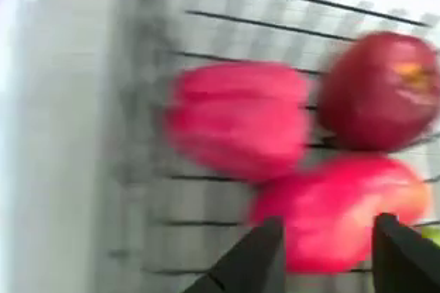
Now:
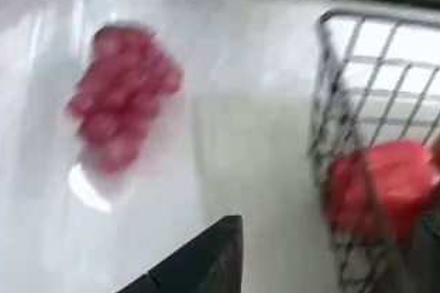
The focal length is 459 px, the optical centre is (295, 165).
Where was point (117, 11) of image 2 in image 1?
out of view
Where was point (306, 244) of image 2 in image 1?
[140, 170]
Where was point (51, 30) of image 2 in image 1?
out of view
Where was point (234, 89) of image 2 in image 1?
out of view
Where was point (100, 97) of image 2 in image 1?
out of view
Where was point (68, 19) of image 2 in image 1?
out of view
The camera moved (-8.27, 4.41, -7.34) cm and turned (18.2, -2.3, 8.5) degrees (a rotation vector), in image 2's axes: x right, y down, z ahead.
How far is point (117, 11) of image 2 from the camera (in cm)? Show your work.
In image 1: out of view, so can't triangulate
Depth by eye ≈ 43.8 cm
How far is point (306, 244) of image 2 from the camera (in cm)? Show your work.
In image 1: (140, 170)
Lens distortion: small
Corrected for the turn = (140, 170) rotated by (-18.2, 2.3, -8.5) degrees = (165, 343)
Parallax in x = 165 − 306 = -141 px
Pixels from centre = 165 − 295 = -130 px
Depth = (focal length × move right − pixels from centre × move ahead) ÷ parallax = (459 × (-8.27) − (-130) × (-7.34)) ÷ (-141) = (-3795.93 − 954.2) ÷ (-141) = -4750.13 ÷ (-141) = 33.7 cm
